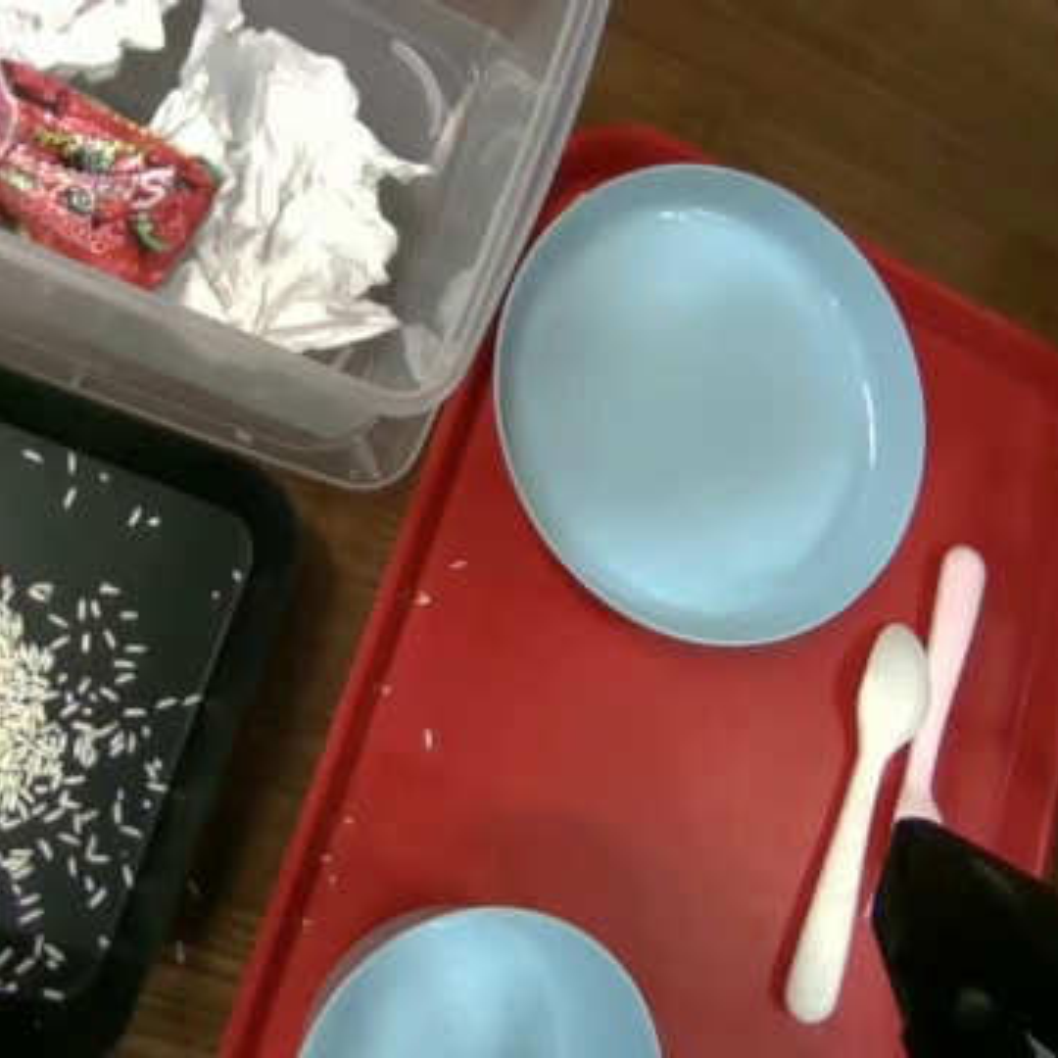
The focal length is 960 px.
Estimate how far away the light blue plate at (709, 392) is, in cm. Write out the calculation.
True span ≈ 18.6 cm
Opposite edges: (681, 168), (740, 640)
Span in pixels = sqrt((740 - 681)^2 + (640 - 168)^2) = 476 px
Depth = focal length * true span / span in pixels = 960 * 18.6 / 476 = 37.5 cm
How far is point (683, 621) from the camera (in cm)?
35.8
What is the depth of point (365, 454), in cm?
33.7
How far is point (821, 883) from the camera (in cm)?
36.7
